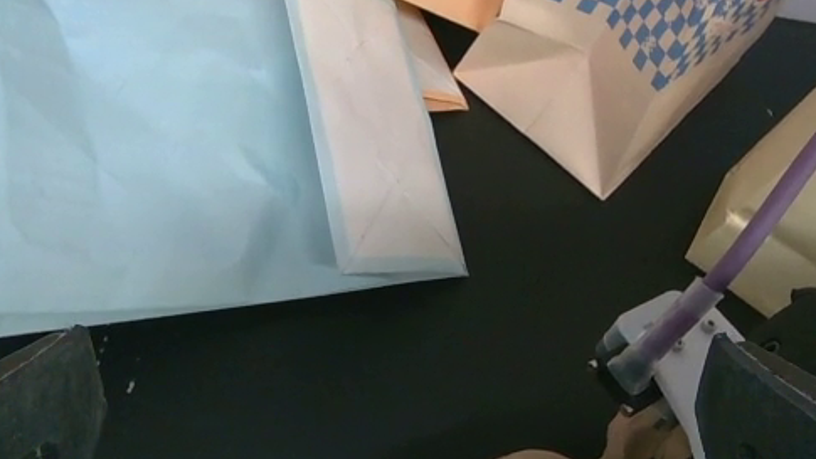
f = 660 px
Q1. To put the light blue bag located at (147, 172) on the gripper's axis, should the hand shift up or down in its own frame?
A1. down

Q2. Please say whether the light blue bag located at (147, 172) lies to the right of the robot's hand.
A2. No

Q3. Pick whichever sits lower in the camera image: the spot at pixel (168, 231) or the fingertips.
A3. The fingertips

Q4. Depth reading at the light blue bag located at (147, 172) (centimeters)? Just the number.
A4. 34.5

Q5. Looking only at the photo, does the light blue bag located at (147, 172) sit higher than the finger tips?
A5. Yes

